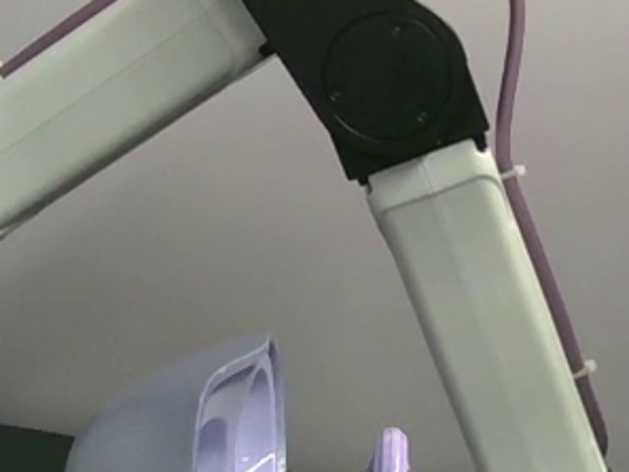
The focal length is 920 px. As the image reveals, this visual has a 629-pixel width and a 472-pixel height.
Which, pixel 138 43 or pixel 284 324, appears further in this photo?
pixel 284 324

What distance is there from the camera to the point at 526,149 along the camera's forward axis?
69.4 centimetres

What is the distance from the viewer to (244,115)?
0.738m

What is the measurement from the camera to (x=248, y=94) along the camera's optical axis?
0.733 m

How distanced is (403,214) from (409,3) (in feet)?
0.272

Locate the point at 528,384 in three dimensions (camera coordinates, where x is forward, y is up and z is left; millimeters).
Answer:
(379, -61, -88)

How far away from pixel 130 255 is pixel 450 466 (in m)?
0.318

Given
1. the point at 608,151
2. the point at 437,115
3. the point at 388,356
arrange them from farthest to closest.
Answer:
the point at 388,356
the point at 608,151
the point at 437,115

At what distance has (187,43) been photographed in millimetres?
370

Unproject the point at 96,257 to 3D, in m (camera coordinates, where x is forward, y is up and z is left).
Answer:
(0.797, -0.017, 0.183)

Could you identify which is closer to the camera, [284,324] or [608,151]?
[608,151]

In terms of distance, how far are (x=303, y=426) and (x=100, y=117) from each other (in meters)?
0.457

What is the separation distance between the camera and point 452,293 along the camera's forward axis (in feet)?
1.221

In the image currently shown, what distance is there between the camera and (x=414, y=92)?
1.134 ft

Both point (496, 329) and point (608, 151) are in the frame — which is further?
point (608, 151)

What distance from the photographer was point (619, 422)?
72.6cm

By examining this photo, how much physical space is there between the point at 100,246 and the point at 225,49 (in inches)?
18.00

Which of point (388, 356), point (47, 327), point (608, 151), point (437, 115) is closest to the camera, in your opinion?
point (437, 115)

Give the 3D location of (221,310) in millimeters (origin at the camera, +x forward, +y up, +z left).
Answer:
(779, -60, 76)

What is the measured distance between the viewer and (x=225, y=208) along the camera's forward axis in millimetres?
759

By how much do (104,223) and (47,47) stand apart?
40.5 centimetres

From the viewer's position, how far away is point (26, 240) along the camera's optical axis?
81.3 cm
